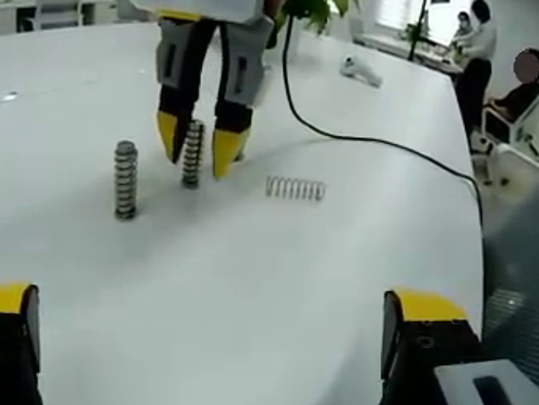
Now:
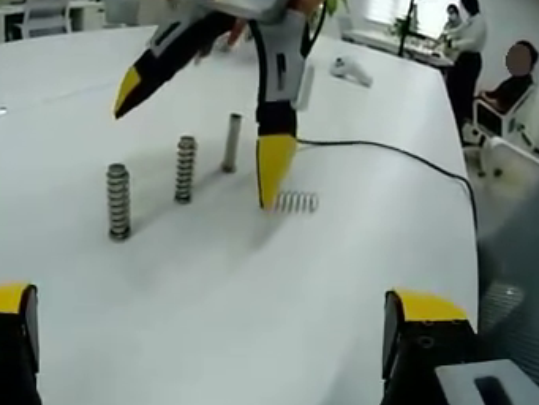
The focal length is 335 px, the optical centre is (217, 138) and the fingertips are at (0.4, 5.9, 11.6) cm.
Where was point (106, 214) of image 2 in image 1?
[112, 193]
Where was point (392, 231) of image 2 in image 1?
[398, 225]
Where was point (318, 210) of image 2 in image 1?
[325, 200]
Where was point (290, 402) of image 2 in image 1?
[290, 392]
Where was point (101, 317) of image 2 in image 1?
[103, 298]
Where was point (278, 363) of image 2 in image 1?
[280, 351]
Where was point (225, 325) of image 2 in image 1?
[227, 309]
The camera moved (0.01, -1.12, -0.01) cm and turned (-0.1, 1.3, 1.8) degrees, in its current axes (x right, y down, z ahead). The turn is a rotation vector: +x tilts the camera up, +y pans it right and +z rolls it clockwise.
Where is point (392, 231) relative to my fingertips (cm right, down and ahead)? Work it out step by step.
Match in image 1: (398, 225)
Lens distortion: too large to triangulate
Depth by eye ≈ 26.7 cm
Right of the camera ≈ 16.0 cm
Down from the camera ≈ 8.5 cm
From the fingertips = (right, down, depth) - fingertips = (16.0, 8.5, 26.7) - (0.4, 5.9, 11.6) = (15.6, 2.6, 15.1) cm
Between the fingers? no
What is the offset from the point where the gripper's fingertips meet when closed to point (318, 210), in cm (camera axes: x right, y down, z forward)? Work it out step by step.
Match in image 1: (325, 200)
Lens distortion: too large to triangulate
Depth by eye ≈ 28.9 cm
Right of the camera ≈ 9.2 cm
Down from the camera ≈ 6.5 cm
From the fingertips = (right, down, depth) - fingertips = (9.2, 6.5, 28.9) - (0.4, 5.9, 11.6) = (8.8, 0.6, 17.3) cm
Between the fingers? no
